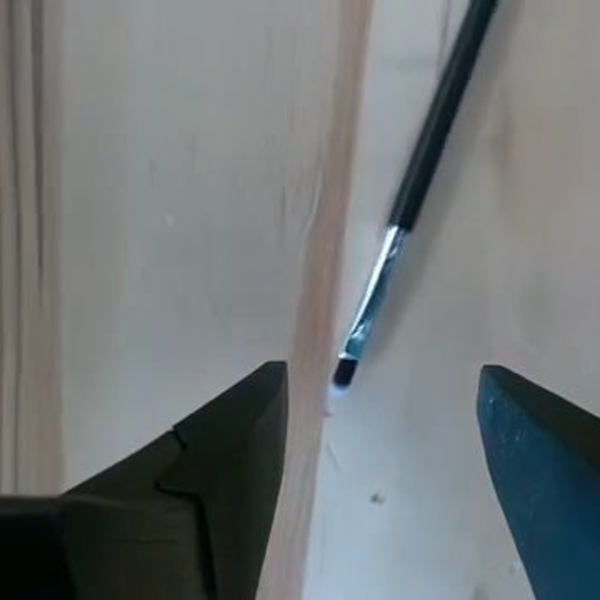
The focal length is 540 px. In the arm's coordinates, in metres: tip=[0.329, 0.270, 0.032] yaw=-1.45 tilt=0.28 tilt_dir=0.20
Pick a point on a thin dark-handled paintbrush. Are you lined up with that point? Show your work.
Thin dark-handled paintbrush: pixel (429, 149)
Spot straight below the gripper: (387, 384)
Offset right in the image: about 0.008 m
Offset up in the image: about 0.051 m
Image right, in the arm's axes = (cos(yaw), sin(yaw)) = (cos(-1.45), sin(-1.45)) = (0.121, -0.993)
Image up, in the arm's axes = (-sin(yaw), cos(yaw)) = (0.993, 0.121)
Move = offset right * image right + offset up * image up = 0.008 * (0.121, -0.993) + 0.051 * (0.993, 0.121) = (0.052, -0.002) m
Target = tip + move = (0.329, 0.270) + (0.052, -0.002) = (0.381, 0.268) m
Length of the move = sqrt(0.052^2 + (-0.002)^2) = 0.052 m
Lined up (within 0.02 m)? 0.052 >= 0.02, so no
